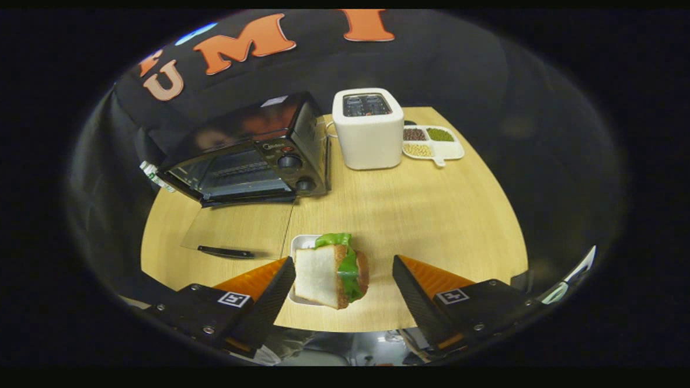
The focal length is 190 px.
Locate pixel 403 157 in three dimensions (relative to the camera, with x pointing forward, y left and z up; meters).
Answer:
(0.403, -0.129, 0.092)

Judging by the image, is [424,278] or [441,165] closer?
[424,278]

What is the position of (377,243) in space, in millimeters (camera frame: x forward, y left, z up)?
(320, -58, -99)

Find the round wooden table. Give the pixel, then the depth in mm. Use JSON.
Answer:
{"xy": [431, 223], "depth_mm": 318}

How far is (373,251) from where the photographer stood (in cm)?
31.4

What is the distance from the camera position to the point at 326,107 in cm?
57.6

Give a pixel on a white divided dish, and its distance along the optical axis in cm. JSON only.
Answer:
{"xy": [433, 143], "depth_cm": 40.0}

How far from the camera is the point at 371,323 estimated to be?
245mm

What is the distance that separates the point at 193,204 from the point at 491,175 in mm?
823

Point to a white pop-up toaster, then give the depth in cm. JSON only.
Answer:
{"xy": [367, 129], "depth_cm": 29.9}

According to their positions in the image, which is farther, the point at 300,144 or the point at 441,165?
the point at 441,165

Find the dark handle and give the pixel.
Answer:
[224, 251]

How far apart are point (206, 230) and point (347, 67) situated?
0.67 metres

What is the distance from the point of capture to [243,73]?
441 millimetres

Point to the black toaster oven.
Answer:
(256, 158)

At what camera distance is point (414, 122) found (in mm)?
479

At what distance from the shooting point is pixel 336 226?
0.35 metres

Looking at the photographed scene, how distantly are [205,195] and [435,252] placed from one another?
550 mm

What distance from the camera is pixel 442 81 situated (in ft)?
1.57

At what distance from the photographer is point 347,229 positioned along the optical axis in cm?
34.4

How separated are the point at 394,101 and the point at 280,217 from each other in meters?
0.35

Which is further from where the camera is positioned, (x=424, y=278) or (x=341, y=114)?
(x=341, y=114)

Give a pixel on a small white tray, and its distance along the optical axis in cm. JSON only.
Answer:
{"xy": [300, 243], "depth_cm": 29.9}
